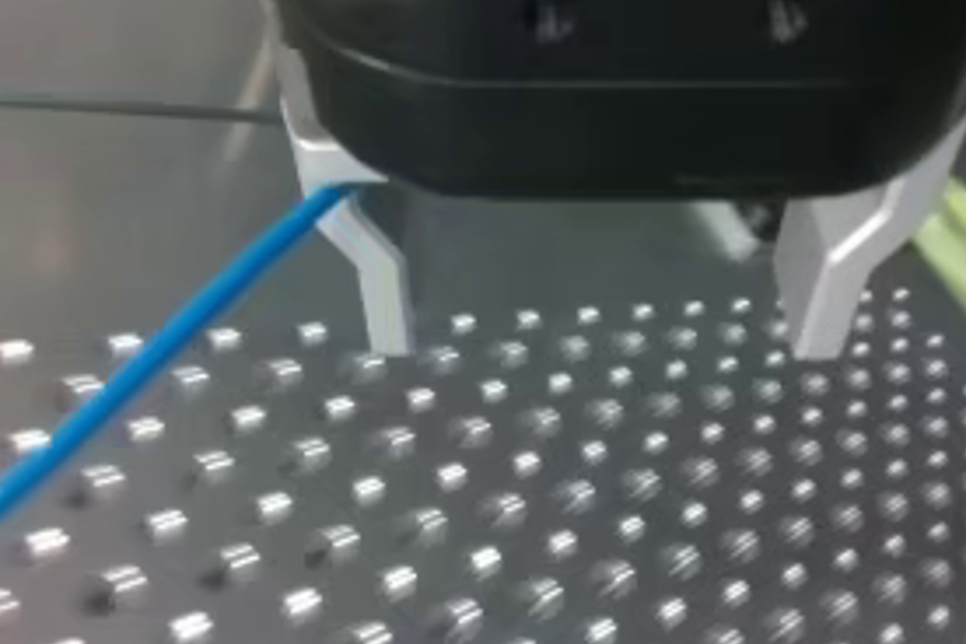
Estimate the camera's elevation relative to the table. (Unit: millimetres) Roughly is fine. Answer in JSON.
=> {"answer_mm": 177}
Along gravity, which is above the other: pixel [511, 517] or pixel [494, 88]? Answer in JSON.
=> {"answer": "pixel [494, 88]"}
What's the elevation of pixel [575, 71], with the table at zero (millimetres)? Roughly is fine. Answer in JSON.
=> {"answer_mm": 135}
